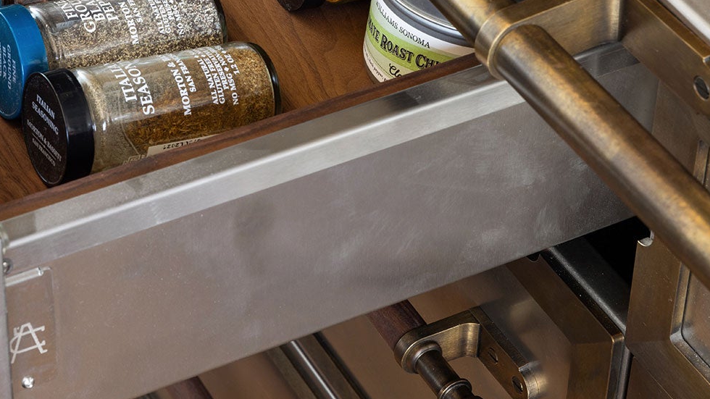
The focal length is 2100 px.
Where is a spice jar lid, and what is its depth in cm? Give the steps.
Pixel: (9, 55)
Edges: (6, 118), (12, 5)
Span in pixels = sqrt((12 - 6)^2 + (118 - 5)^2) = 113 px
Physical span: about 4.6 cm
Distance from the camera = focal length * physical span / span in pixels = 2100 * 4.6 / 113 = 85.5 cm
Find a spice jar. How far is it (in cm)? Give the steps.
Pixel: (143, 106)
Edges: (23, 135), (277, 76)
Span in pixels = sqrt((277 - 23)^2 + (135 - 76)^2) = 261 px
Physical span: about 10.4 cm
Distance from the camera = focal length * physical span / span in pixels = 2100 * 10.4 / 261 = 83.7 cm
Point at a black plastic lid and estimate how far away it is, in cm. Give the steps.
Pixel: (58, 126)
Edges: (50, 72), (67, 180)
Span in pixels = sqrt((67 - 50)^2 + (180 - 72)^2) = 109 px
Physical span: about 4.3 cm
Distance from the camera = focal length * physical span / span in pixels = 2100 * 4.3 / 109 = 82.8 cm
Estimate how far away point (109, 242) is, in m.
0.73
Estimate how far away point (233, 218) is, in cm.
75.2
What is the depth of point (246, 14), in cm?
91.9
